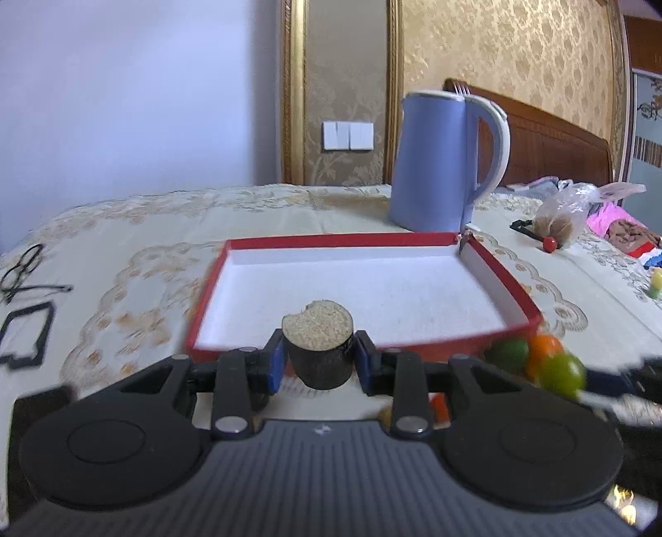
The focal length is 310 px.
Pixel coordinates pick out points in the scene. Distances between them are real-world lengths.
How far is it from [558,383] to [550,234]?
0.388 m

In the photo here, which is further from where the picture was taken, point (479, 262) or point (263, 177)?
point (263, 177)

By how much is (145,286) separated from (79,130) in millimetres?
821

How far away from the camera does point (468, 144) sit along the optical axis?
1.354ft

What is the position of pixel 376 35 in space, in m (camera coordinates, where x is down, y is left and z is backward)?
(-0.730, -0.177, -0.789)

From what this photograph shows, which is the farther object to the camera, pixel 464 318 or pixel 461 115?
pixel 461 115

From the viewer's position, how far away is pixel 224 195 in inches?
24.96

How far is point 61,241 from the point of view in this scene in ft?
1.451

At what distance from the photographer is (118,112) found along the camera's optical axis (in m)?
0.730

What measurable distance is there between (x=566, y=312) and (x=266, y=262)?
38.3 centimetres

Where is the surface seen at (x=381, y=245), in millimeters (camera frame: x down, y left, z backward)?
(-20, -75, -385)

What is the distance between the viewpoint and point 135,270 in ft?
1.177

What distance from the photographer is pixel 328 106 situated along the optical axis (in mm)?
862

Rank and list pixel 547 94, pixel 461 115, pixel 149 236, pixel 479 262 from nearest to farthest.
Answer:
pixel 479 262 → pixel 461 115 → pixel 149 236 → pixel 547 94

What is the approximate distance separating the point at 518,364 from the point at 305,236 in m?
0.272

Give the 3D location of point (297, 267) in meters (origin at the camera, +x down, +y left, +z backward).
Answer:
(0.007, 0.029, -0.368)

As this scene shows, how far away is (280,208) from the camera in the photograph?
56.5 cm

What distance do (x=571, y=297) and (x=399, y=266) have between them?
0.249m

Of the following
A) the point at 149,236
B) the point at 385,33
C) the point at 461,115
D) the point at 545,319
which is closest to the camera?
the point at 545,319

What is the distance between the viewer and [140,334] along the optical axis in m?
0.253

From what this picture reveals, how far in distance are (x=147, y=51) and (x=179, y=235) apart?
2.370 feet

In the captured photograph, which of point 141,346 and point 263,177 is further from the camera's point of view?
point 263,177

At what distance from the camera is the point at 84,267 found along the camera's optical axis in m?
0.358
